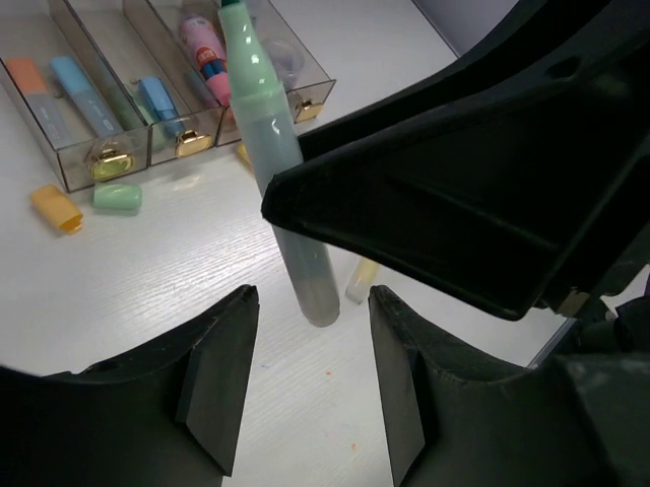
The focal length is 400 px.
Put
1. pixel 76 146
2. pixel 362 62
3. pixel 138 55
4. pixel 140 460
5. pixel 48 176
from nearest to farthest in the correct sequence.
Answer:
pixel 140 460 < pixel 76 146 < pixel 48 176 < pixel 138 55 < pixel 362 62

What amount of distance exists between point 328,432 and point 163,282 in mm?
205

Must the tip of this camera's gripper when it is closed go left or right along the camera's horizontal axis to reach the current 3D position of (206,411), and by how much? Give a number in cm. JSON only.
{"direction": "left", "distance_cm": 2.1}

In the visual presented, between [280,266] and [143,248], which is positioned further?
[280,266]

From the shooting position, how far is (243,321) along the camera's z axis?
12.4cm

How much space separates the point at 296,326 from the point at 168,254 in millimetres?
141

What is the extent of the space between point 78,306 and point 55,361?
0.045 meters

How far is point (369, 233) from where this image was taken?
109 mm

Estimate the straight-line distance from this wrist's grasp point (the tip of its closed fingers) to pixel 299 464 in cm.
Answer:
25.8

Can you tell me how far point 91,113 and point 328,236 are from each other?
1.254 ft

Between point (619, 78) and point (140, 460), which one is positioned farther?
point (619, 78)

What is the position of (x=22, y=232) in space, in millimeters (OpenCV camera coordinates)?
(-258, -14, 332)

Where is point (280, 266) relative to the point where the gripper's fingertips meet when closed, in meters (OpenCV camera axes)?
(-0.044, 0.002, 0.268)

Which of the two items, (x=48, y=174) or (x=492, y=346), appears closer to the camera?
(x=48, y=174)

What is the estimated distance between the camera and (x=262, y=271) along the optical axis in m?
0.407

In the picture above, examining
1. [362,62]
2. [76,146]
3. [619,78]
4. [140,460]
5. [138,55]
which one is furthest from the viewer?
[362,62]

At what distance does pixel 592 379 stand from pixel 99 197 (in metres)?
0.398

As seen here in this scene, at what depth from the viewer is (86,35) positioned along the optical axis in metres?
0.382

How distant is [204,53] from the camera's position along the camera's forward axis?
0.455 meters

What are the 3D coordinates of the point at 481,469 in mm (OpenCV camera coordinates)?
(20, 29, 52)

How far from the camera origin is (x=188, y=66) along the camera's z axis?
0.457 m

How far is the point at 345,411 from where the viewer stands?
1.243ft

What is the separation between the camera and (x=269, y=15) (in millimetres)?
510

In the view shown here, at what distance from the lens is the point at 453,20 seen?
809 millimetres

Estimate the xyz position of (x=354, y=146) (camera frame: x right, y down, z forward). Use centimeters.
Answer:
(0.7, -2.6, 9.9)

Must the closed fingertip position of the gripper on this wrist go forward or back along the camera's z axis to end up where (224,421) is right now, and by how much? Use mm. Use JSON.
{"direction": "back", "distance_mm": 47}

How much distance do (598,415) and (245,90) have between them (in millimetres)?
99
